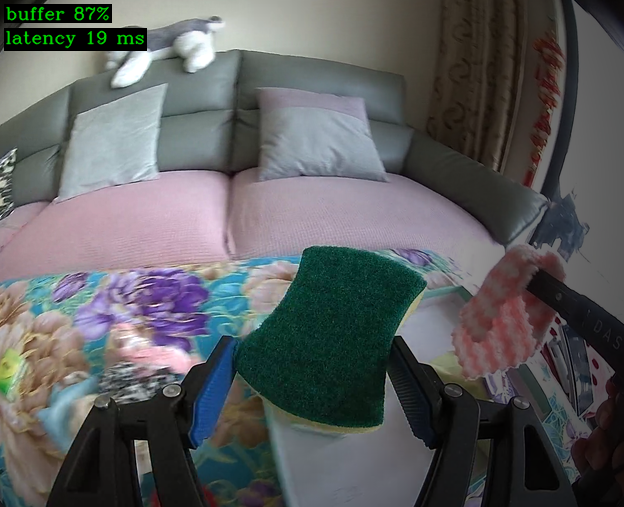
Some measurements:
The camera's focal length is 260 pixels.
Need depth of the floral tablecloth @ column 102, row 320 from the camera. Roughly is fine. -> about 240 mm
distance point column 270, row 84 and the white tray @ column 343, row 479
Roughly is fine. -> about 1107 mm
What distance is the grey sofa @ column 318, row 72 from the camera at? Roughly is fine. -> about 867 mm
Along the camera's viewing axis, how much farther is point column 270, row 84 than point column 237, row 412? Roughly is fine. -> about 639 mm
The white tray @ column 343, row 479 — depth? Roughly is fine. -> about 147 mm
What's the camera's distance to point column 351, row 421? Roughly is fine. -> about 80 mm
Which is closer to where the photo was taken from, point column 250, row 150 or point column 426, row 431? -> point column 426, row 431
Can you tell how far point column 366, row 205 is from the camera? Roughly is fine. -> about 607 mm
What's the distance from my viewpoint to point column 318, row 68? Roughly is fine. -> about 868 mm
